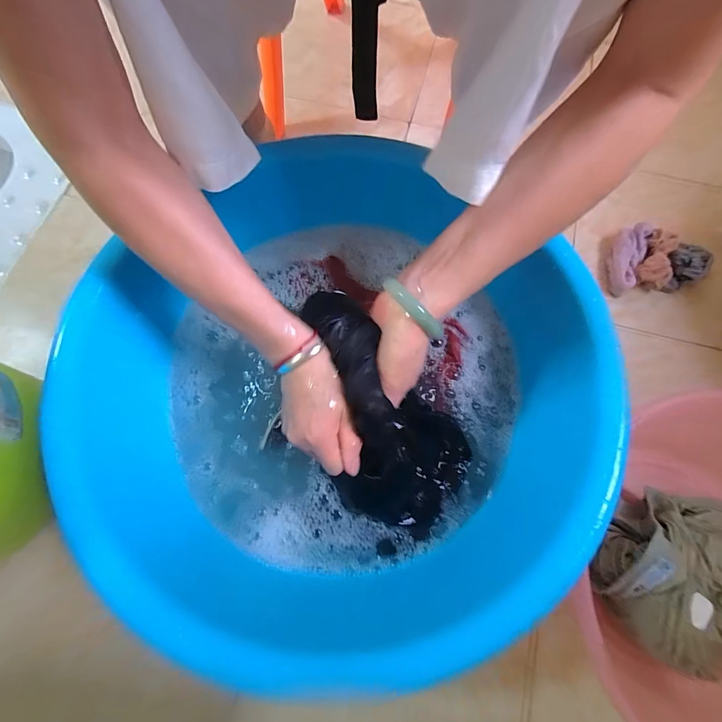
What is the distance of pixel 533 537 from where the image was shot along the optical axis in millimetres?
303

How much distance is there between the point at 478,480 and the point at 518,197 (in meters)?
0.286

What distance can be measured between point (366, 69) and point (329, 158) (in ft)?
0.359

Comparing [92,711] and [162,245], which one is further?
[92,711]

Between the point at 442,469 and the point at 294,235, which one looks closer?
the point at 442,469

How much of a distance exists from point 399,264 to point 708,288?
1.586 feet

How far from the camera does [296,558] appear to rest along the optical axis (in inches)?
14.64

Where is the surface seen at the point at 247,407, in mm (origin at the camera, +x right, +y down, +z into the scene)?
(-130, 54, 412)

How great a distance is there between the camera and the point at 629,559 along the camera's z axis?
1.167ft

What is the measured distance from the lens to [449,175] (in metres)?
0.281

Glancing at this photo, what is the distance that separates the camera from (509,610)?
267 millimetres

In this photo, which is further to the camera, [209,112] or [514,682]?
[514,682]

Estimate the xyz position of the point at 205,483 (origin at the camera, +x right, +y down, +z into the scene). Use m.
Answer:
(-0.168, 0.132, 0.389)

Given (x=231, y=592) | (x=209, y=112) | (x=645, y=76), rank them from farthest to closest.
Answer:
(x=231, y=592)
(x=209, y=112)
(x=645, y=76)

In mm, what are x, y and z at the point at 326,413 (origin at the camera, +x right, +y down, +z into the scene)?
(-31, 46, 315)

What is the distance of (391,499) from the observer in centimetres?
38.3

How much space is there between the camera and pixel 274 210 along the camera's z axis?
1.485ft

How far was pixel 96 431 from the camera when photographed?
1.063ft

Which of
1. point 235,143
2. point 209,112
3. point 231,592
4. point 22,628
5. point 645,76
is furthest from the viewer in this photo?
point 22,628

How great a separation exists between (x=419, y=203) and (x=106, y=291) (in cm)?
36.7

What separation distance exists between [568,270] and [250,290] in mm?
301

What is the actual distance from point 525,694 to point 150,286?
0.597 metres

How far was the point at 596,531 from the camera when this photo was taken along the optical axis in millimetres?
275
